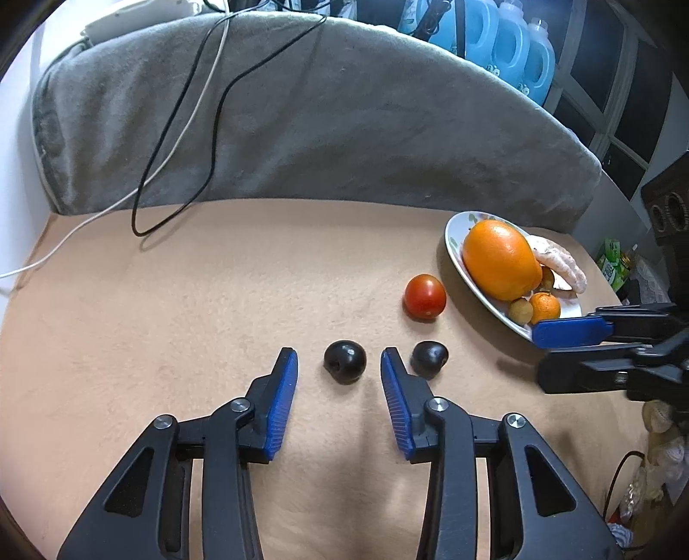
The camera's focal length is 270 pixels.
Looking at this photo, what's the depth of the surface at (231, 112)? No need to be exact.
It's 7 inches away.
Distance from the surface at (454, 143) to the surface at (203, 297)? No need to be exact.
Best guess: 11 inches.
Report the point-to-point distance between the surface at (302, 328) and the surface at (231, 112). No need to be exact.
About 7 inches apart.
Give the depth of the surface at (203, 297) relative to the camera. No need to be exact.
Around 7 inches.
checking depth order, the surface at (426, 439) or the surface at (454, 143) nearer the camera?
I'd say the surface at (426, 439).
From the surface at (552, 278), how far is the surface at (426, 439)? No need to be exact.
Straight line: 10 inches.
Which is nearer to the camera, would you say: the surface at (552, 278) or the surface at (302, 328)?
It looks like the surface at (302, 328) is nearer.
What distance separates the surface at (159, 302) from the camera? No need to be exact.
About 6 inches from the camera.
